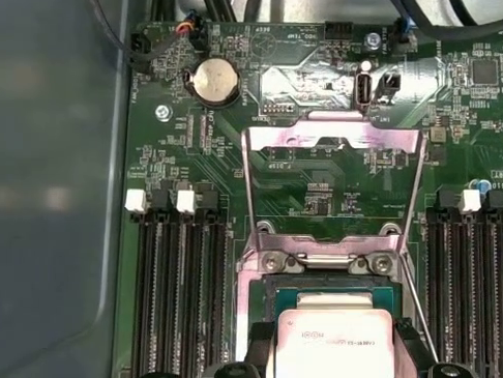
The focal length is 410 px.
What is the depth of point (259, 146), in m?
0.138
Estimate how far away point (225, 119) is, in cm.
18.5
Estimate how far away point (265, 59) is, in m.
0.189
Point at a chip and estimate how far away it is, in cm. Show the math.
Location: (483, 67)
Edges: (485, 59), (485, 85)
Apparent size = 85 - 59 = 26 px
Physical size ≈ 1.2 cm
Distance from the camera = focal length * physical size / apparent size = 410 * 1.2 / 26 = 18.9 cm
